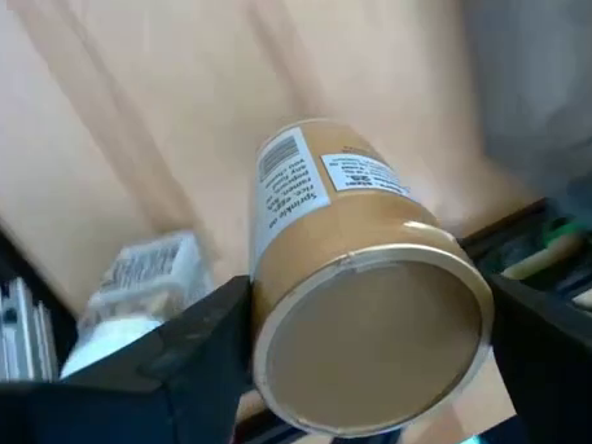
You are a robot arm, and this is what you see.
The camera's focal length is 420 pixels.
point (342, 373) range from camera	9.5 cm
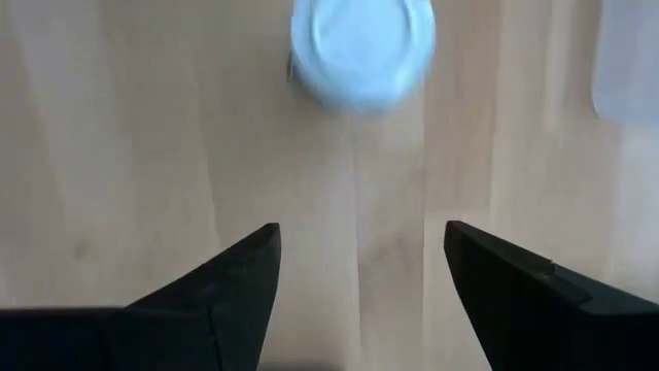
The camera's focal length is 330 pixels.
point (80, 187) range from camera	21.0 cm
